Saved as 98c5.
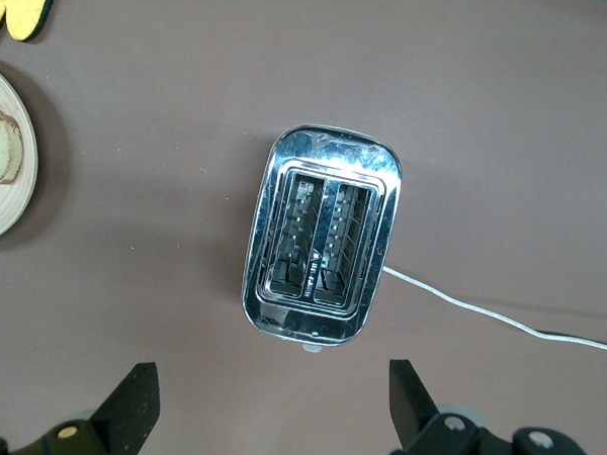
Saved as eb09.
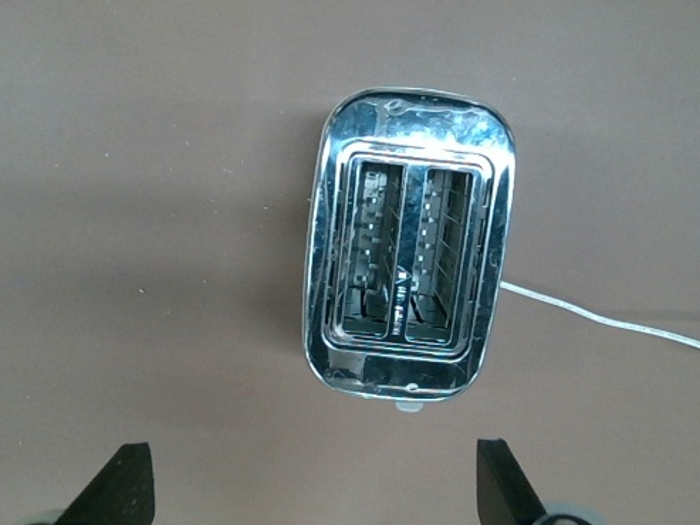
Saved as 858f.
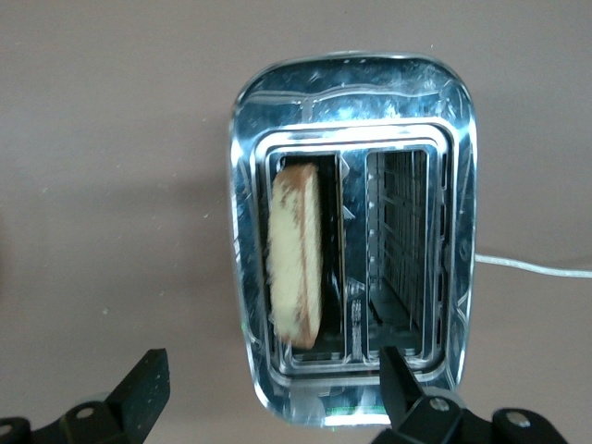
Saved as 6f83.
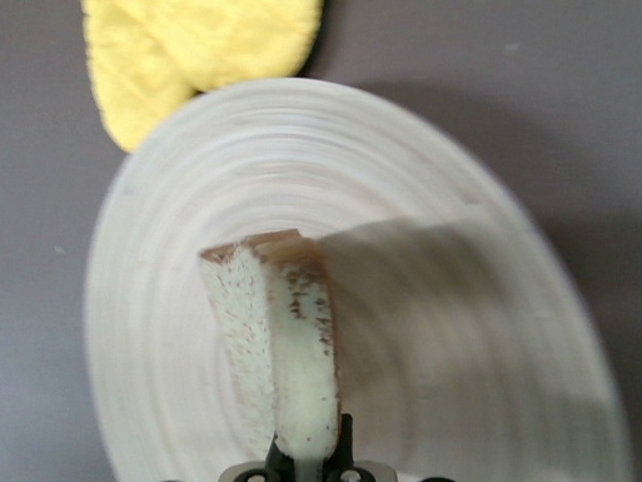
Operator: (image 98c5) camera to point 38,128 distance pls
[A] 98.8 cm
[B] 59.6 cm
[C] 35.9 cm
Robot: B
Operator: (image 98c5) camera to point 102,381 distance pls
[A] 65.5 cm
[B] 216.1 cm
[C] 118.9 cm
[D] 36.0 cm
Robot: A
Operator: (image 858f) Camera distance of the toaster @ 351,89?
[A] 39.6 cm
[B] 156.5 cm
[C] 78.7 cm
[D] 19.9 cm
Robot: D
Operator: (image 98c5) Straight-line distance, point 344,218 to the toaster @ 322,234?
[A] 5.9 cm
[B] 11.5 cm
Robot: B
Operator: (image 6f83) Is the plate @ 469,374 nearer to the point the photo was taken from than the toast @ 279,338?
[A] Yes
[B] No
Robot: B
